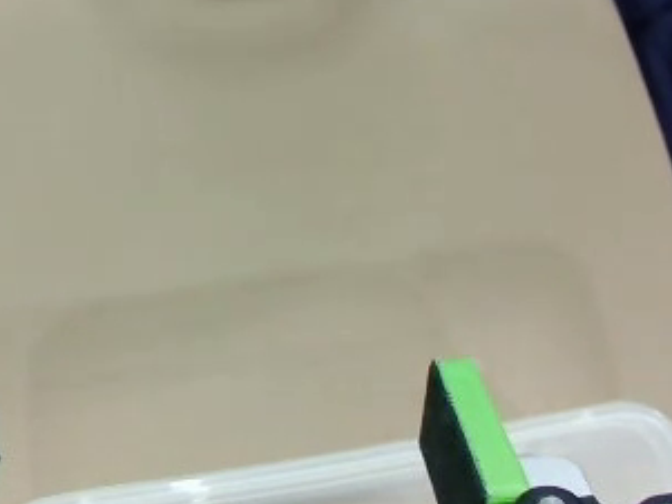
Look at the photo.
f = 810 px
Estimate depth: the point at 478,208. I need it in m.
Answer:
0.496 m
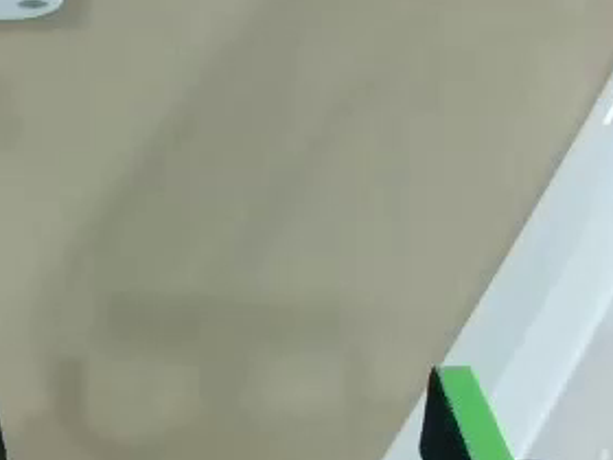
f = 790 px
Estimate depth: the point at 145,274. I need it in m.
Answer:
0.262 m
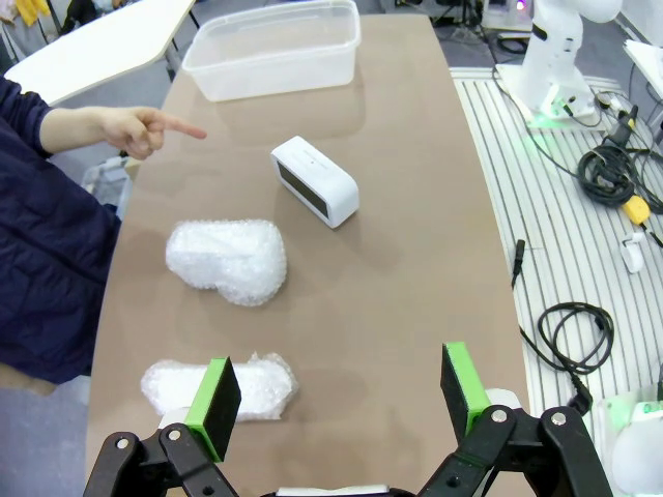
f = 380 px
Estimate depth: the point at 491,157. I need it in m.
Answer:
0.722 m
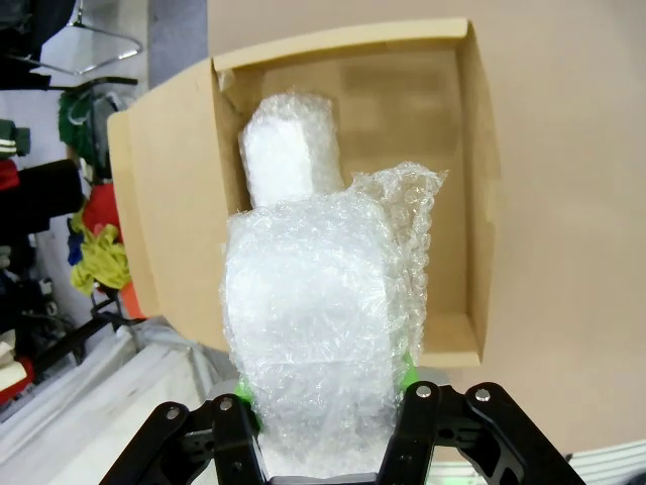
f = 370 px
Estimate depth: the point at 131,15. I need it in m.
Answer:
1.233 m
